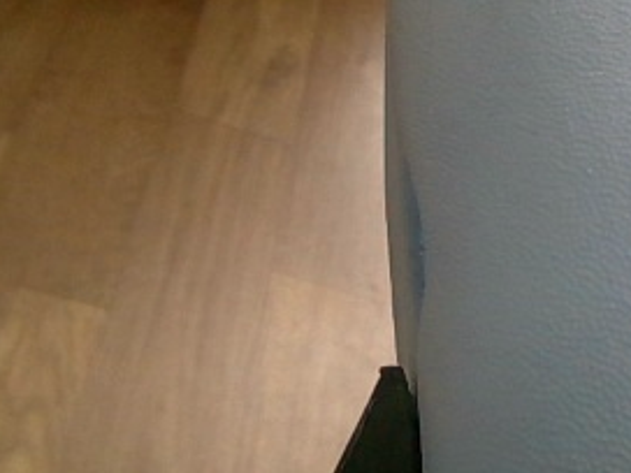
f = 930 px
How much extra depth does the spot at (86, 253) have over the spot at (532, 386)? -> 59.3 centimeters more distance.
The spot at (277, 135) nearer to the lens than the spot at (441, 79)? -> No.
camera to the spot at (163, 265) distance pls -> Around 67.3 centimeters.
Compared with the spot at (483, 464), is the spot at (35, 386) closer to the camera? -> No.
